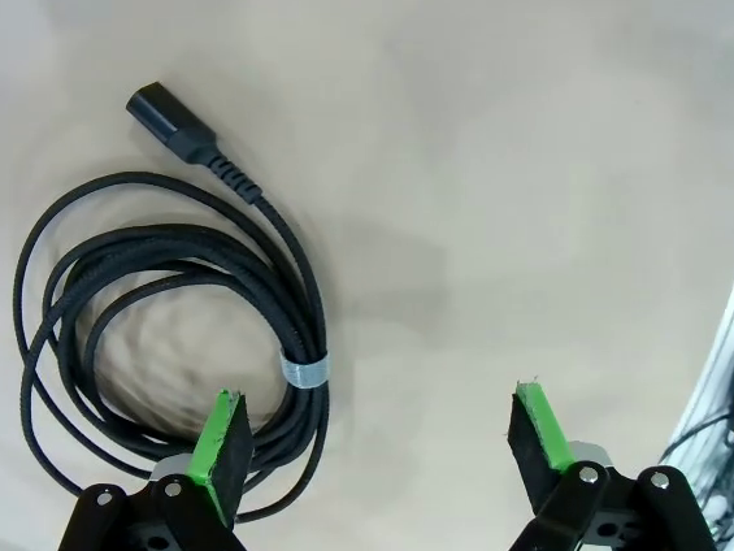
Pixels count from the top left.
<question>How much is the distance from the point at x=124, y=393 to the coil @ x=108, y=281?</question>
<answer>6.9 centimeters</answer>
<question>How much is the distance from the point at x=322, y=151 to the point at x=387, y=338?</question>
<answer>7.9 centimeters</answer>
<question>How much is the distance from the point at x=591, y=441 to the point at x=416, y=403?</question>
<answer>10.6 centimeters</answer>
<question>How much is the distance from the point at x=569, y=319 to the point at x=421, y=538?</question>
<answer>15.4 centimeters</answer>
